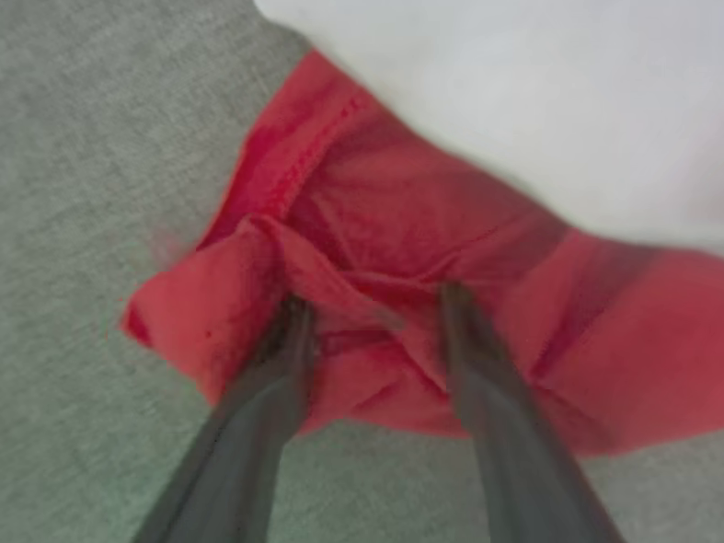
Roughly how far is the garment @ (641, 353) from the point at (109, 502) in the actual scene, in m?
0.116 m.
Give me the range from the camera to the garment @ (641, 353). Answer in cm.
8.9 cm.
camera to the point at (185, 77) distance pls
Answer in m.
0.090 m.
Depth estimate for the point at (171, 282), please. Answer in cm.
8.1 cm.
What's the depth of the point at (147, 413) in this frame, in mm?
95 mm.
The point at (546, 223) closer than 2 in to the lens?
No.
